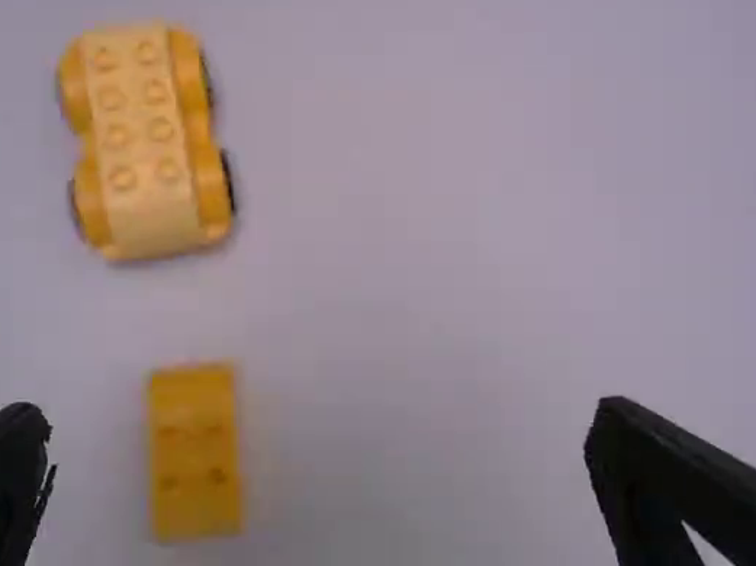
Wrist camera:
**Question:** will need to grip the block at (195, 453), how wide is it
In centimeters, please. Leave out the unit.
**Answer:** 3.2

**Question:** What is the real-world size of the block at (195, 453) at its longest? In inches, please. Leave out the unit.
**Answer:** 2.4

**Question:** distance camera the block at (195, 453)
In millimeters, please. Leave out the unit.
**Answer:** 208

